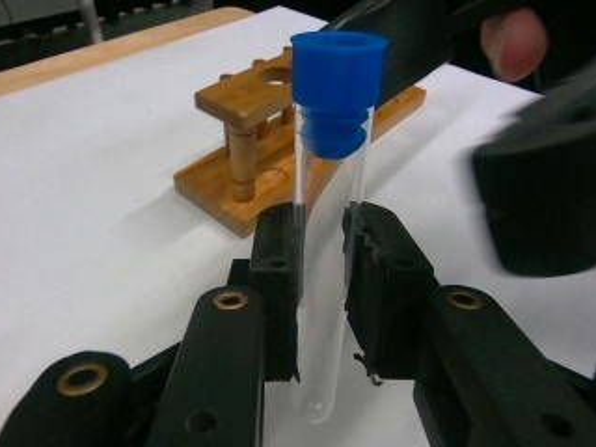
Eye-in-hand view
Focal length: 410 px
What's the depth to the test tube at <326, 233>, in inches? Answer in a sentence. The image puts the test tube at <326, 233> at a depth of 2.9 in.
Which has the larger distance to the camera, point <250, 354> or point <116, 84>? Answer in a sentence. Of point <250, 354> and point <116, 84>, the more remote from the camera is point <116, 84>.
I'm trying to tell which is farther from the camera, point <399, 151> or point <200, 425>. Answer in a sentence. Of point <399, 151> and point <200, 425>, the one farther from the camera is point <399, 151>.
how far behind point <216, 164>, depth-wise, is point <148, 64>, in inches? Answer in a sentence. Relative to point <216, 164>, point <148, 64> is further back by 5.3 in.
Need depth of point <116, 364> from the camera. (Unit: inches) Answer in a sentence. The z-distance from the camera to point <116, 364> is 2.4 in.
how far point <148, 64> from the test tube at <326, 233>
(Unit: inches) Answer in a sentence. Taking depth into account, point <148, 64> and the test tube at <326, 233> are 16.2 in apart.
